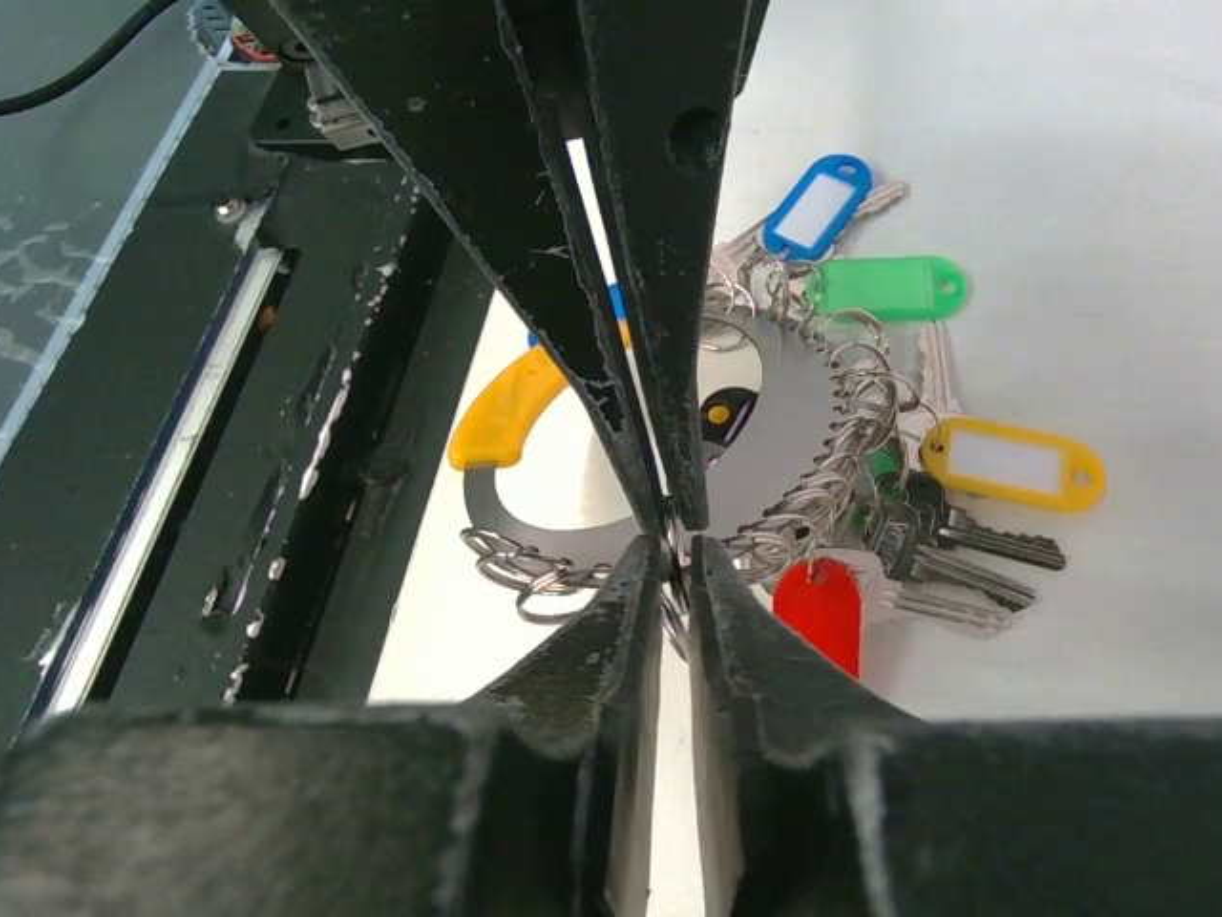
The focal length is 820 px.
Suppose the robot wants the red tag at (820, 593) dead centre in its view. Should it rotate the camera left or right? right
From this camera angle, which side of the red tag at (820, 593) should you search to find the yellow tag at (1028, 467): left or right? right
